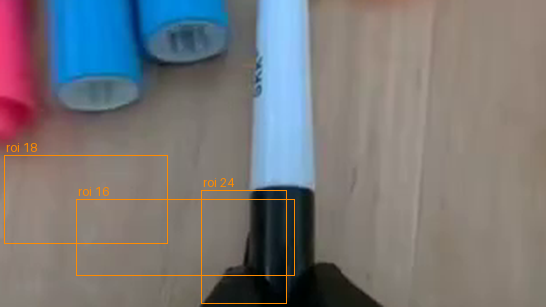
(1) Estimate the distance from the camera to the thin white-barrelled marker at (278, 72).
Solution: About 9.1 cm.
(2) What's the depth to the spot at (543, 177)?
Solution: That's 9.7 cm.
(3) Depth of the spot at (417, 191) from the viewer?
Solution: Approximately 9.5 cm.
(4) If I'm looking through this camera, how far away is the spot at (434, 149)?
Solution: I'd estimate 9.7 cm.
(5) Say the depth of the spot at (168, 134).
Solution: About 9.8 cm.
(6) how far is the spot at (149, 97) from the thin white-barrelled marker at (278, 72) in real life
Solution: They're about 2.4 cm apart.
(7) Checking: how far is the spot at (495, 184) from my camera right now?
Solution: 9.6 cm from the camera.
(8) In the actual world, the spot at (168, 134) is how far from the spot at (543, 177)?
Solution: Estimated: 6.1 cm.
